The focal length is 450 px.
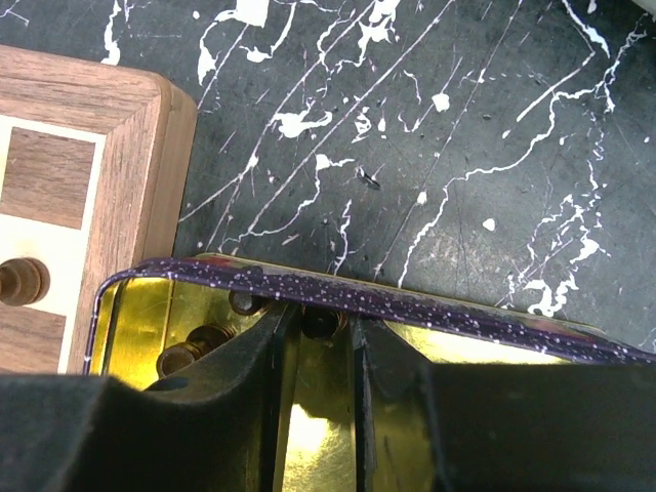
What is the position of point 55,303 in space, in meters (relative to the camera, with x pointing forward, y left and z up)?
(0.155, 0.093, -0.020)

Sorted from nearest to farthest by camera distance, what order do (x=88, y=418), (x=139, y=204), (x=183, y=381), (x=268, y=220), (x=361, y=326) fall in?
(x=88, y=418) → (x=183, y=381) → (x=361, y=326) → (x=139, y=204) → (x=268, y=220)

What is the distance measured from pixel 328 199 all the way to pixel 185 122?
0.059m

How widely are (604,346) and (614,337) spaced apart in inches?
1.57

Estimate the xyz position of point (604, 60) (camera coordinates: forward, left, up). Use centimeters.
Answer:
(15.6, -10.0, 6.7)

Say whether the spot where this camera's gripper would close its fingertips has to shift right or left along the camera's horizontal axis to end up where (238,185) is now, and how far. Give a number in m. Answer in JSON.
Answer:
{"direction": "left", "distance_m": 0.032}

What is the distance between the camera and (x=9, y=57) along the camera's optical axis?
15.4 cm

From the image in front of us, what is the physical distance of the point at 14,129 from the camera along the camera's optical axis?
0.155m

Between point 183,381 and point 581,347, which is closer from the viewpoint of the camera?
point 183,381

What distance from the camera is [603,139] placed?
0.157 meters

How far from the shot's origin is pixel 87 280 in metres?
0.153

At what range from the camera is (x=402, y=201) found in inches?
6.54

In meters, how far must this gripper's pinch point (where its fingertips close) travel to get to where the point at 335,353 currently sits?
0.025

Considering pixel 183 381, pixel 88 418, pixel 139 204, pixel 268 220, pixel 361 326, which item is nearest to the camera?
pixel 88 418

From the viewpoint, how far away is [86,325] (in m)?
0.154

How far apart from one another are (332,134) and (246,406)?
116mm

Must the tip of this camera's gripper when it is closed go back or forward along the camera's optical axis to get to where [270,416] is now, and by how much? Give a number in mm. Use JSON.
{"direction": "back", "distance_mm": 48}

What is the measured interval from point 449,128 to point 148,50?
0.120 m

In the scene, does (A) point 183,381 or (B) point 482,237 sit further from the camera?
(B) point 482,237

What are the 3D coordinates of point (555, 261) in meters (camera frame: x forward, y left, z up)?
(0.161, -0.084, -0.006)

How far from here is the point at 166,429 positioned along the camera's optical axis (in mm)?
47

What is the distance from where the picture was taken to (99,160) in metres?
0.152

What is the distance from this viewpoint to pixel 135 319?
15.0 centimetres

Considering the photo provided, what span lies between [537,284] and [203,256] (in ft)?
0.412

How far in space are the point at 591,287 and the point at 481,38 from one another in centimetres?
10.0

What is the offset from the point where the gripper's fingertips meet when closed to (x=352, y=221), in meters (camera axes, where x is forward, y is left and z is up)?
(0.019, -0.011, 0.028)

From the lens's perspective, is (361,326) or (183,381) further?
(361,326)
